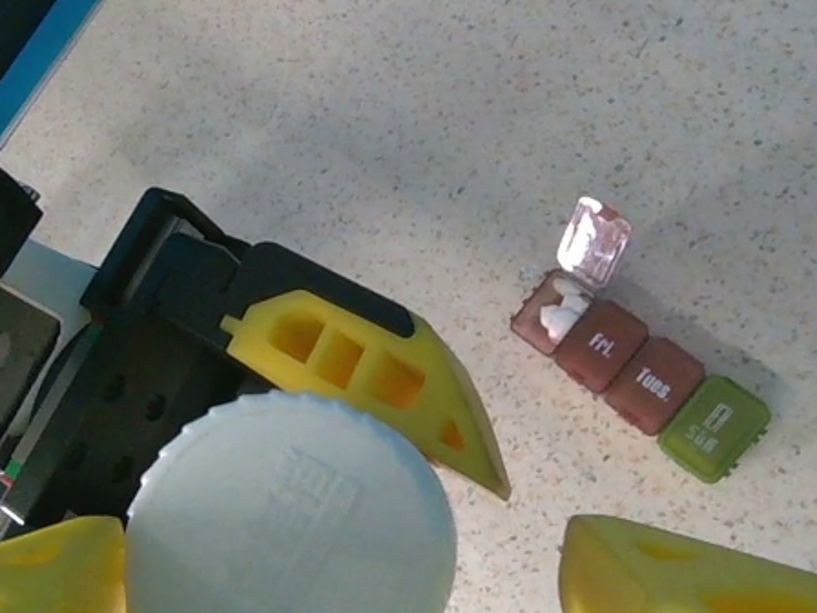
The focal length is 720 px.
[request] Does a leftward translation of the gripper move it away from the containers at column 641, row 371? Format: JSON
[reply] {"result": true}
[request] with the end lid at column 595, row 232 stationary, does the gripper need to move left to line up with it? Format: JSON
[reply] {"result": false}
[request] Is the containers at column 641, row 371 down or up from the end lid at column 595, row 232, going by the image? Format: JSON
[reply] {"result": "down"}
